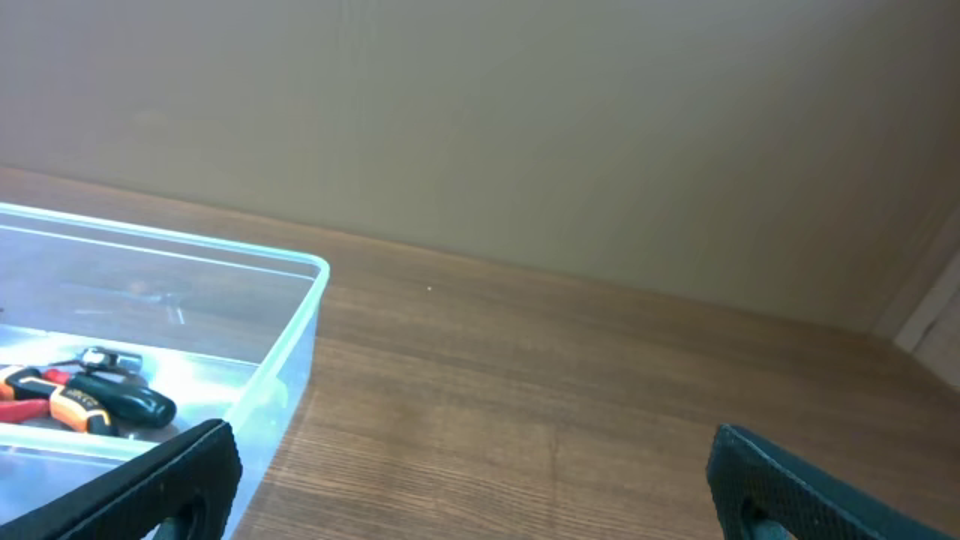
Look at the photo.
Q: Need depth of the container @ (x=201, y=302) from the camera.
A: About 34.6 cm.
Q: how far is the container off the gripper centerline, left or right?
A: Left: 19.7 cm.
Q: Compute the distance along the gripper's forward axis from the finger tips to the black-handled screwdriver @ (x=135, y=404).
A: About 15.7 cm.
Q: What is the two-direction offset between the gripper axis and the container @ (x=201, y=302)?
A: Left: 19.7 cm / down: 9.5 cm.
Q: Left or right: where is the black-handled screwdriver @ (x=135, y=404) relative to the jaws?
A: Left.
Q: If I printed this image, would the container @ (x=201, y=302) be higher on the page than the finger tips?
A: Yes.
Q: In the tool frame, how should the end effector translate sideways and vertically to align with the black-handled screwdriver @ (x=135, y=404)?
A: Left: 20.6 cm / down: 12.4 cm.
